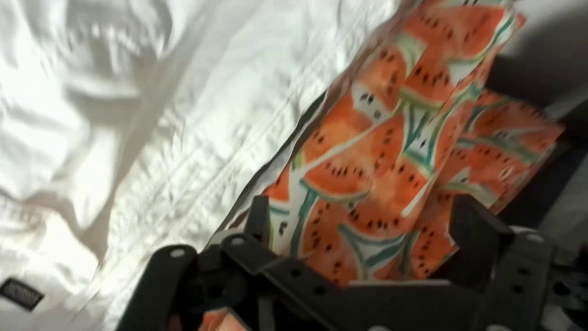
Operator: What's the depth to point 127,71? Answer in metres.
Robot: approximately 0.222 metres
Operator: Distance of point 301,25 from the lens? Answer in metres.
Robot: approximately 0.256 metres
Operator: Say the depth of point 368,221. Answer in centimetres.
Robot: approximately 26.3 centimetres
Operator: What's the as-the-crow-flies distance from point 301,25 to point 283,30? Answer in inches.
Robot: approximately 0.6 inches
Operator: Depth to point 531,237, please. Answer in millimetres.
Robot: approximately 105 millimetres
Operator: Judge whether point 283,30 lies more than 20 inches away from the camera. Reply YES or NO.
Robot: NO
